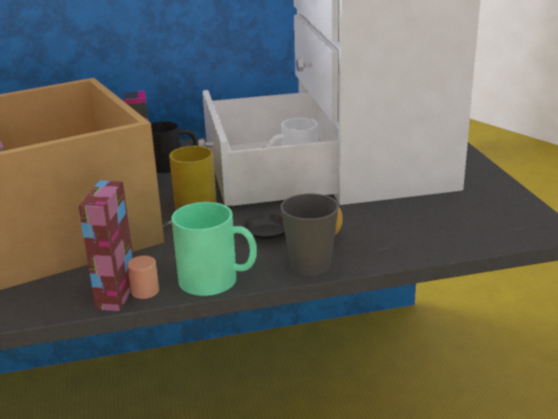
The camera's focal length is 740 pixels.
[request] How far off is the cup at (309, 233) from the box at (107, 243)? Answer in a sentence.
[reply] The box at (107, 243) and the cup at (309, 233) are 0.30 m apart.
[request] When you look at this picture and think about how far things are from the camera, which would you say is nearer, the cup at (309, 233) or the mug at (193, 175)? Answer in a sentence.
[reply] Between the cup at (309, 233) and the mug at (193, 175), the one more in the foreground is the cup.
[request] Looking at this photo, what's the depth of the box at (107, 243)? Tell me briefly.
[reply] The box at (107, 243) is at a depth of 1.05 m.
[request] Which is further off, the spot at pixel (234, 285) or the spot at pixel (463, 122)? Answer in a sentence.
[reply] Between the spot at pixel (234, 285) and the spot at pixel (463, 122), the one lying at greater depth is the spot at pixel (463, 122).
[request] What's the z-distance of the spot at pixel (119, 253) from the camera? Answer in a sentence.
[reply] The distance between the lens and the spot at pixel (119, 253) is 1.09 m.
